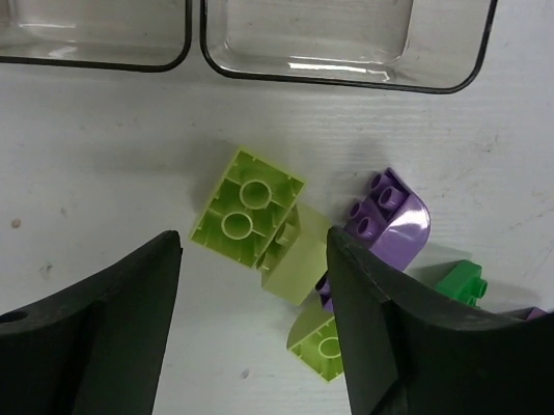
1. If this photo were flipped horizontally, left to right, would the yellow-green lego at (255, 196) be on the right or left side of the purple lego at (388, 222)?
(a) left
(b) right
b
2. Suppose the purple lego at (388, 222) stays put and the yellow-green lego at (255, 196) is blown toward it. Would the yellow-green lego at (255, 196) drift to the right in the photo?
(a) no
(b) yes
b
